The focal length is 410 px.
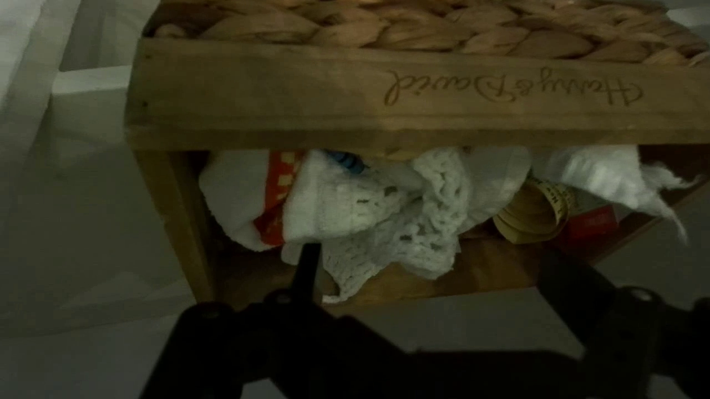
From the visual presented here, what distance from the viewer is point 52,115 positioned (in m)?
0.259

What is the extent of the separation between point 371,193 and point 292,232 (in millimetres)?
48

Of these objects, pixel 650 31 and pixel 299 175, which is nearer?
pixel 299 175

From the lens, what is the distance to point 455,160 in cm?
19.2

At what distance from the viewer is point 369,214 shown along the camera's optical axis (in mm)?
221

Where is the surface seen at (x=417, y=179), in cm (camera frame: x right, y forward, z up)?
(2.8, 19.2, 1.1)

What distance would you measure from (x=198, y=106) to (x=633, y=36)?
9.18 inches

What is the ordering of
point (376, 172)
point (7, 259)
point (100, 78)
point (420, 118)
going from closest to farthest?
point (420, 118), point (376, 172), point (100, 78), point (7, 259)

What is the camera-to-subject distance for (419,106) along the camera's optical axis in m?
0.154

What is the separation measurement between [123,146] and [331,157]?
17.5cm

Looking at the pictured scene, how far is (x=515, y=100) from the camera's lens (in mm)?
169

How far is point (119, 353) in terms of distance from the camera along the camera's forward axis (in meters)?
0.549

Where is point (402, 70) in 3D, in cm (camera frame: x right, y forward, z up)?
(1.8, 16.5, 5.3)

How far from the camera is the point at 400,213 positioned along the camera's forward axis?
0.748 feet

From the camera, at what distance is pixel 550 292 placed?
0.499ft

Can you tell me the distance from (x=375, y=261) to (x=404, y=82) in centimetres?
11.1

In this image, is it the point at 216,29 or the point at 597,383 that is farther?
the point at 216,29
